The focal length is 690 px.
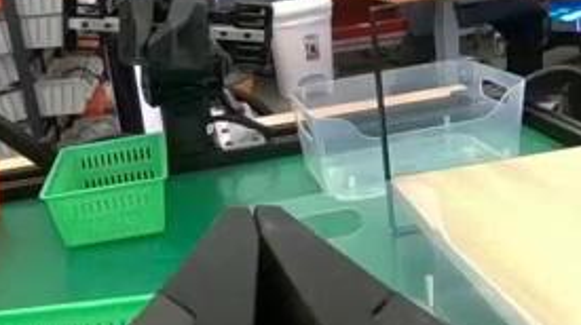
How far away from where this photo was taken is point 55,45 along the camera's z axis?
2.61 metres

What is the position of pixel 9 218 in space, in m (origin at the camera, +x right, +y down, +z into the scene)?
(-0.293, 0.059, 0.680)

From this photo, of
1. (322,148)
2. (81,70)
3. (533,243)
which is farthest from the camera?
(81,70)

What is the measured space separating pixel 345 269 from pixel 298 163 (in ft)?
2.16

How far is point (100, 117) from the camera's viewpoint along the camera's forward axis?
2.93 m

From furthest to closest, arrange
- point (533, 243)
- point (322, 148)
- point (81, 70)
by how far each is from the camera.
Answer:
1. point (81, 70)
2. point (322, 148)
3. point (533, 243)

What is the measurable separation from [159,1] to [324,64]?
3.64m

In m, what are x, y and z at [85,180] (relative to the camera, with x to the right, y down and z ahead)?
(-0.213, 0.019, 0.686)

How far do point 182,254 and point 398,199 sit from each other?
17.7 centimetres

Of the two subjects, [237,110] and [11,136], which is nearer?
[11,136]

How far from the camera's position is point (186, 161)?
75.1 centimetres

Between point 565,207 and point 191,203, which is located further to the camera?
point 191,203

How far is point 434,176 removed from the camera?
21.81 inches

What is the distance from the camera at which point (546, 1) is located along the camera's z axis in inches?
131.52

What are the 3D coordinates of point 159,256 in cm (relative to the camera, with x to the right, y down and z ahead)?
(-11.0, 7.7, 56.1)

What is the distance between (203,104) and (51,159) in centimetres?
17.7

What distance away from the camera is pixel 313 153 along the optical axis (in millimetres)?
684

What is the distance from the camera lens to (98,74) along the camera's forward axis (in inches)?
113.19

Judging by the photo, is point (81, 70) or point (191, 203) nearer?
point (191, 203)

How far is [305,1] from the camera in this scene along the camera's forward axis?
4.03 meters

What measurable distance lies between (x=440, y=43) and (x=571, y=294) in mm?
2379

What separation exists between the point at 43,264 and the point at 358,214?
10.77 inches

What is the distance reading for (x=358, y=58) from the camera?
4.36 m
